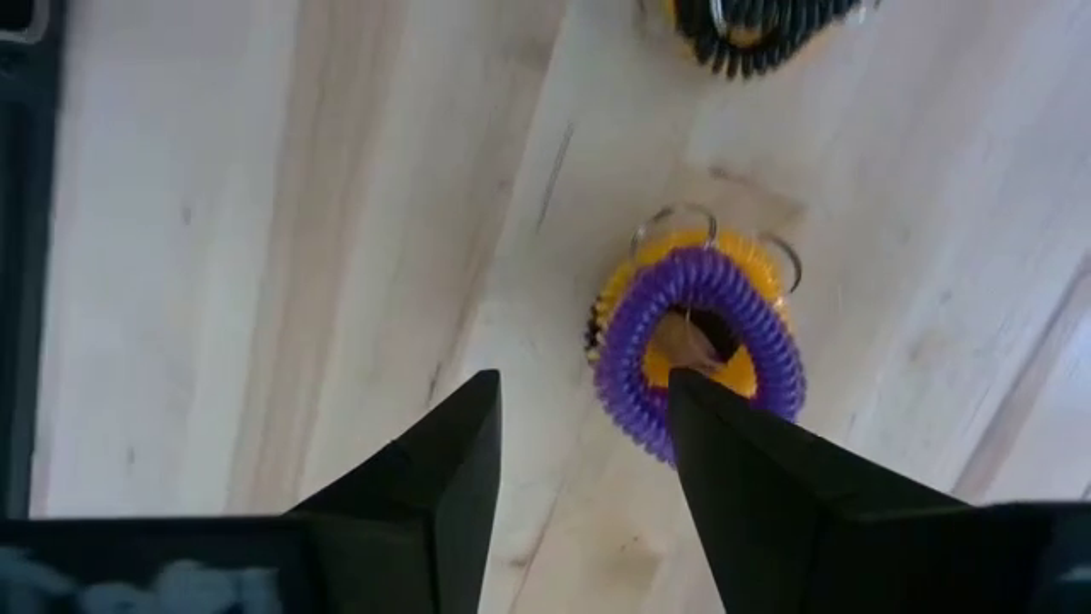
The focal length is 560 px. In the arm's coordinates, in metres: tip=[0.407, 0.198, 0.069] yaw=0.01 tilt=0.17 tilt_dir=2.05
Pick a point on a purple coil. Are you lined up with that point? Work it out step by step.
Purple coil: pixel (699, 348)
Spot straight below the gripper: (593, 320)
Gap right in the image ≈ 0.028 m
Gap up in the image ≈ 0.001 m
Image right, in the arm's axes = (cos(yaw), sin(yaw)) = (cos(0.01), sin(0.01)) = (1.000, 0.010)
Image up, in the arm's axes = (-sin(yaw), cos(yaw)) = (-0.010, 1.000)
Move = gap right × image right + gap up × image up = 0.028 × (1.000, 0.010) + 0.001 × (-0.010, 1.000) = (0.028, 0.001) m
Goal = tip + move = (0.407, 0.198) + (0.028, 0.001) = (0.435, 0.199) m
Length of the move = √(0.028² + 0.001²) = 0.028 m
Lined up (within 0.02 m)? 0.028 ≥ 0.02, so no
